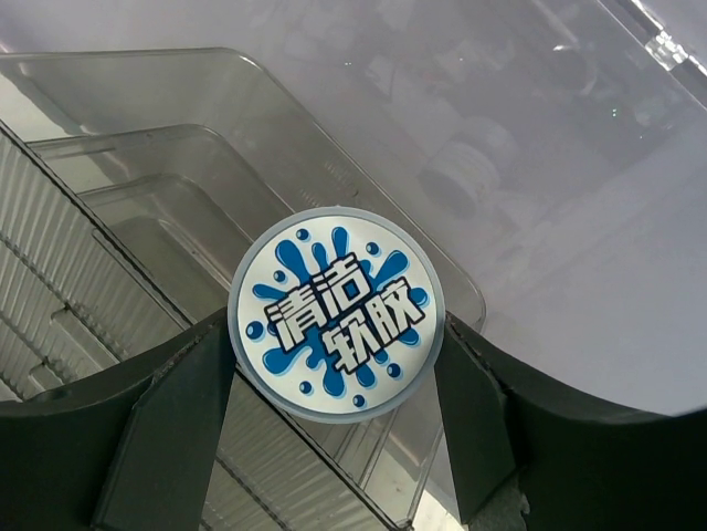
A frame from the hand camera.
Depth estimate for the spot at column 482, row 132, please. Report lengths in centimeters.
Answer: 26.5 centimeters, roughly.
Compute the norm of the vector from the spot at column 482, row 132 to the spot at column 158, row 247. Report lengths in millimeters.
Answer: I'd say 243 millimeters.
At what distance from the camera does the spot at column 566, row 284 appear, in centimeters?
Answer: Its depth is about 28.8 centimeters.
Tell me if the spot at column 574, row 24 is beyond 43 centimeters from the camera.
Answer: no
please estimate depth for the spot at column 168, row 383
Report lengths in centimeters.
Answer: Depth: 9.3 centimeters.
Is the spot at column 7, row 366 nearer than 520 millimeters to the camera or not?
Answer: yes
